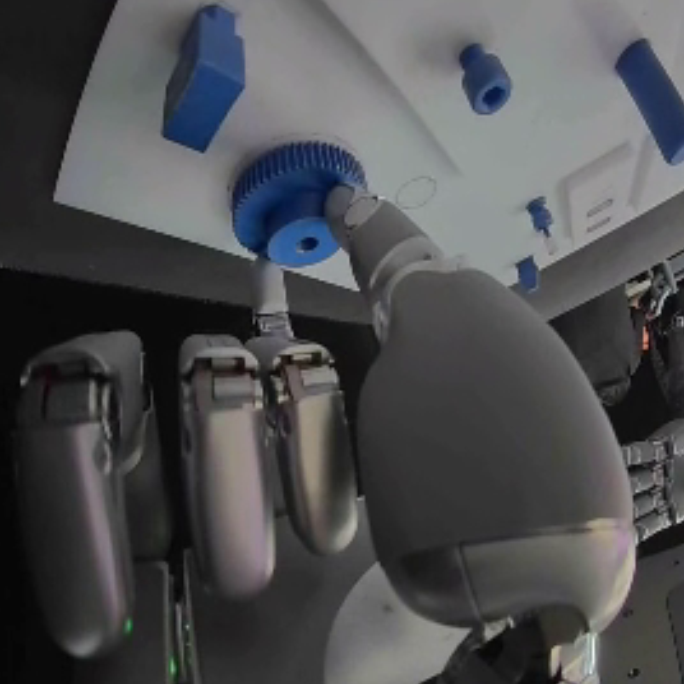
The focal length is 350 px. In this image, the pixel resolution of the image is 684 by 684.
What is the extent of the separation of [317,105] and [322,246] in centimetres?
4.8

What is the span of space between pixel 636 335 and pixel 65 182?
180.8 centimetres

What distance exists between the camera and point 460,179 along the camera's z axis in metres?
0.160

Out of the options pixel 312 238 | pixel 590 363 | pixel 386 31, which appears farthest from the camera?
pixel 590 363

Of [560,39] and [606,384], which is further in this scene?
[606,384]

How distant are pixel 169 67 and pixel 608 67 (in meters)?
0.154

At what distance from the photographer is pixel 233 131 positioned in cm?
10.6

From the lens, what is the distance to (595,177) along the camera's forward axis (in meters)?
0.169

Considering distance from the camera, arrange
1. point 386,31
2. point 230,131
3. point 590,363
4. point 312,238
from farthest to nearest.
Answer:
point 590,363 > point 312,238 > point 230,131 > point 386,31

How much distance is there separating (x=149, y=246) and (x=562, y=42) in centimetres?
19.2

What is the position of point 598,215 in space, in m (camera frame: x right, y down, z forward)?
(0.209, -0.079, 0.223)

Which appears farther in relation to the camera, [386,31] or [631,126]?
[631,126]

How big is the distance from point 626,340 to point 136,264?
63.14 inches

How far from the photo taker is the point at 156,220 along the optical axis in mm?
134

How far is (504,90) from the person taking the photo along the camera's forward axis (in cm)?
7.7

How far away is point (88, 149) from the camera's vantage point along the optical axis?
91 mm

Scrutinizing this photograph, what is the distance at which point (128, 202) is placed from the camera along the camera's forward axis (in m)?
0.119

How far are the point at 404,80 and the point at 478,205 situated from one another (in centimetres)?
11.9

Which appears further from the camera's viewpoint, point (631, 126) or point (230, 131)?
point (631, 126)

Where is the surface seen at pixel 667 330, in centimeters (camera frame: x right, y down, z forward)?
(226.1, -0.6, 173.1)

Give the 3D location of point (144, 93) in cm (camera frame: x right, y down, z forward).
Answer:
(-6.1, -5.9, 8.2)

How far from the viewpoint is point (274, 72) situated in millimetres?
90

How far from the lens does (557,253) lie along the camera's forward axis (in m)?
0.304
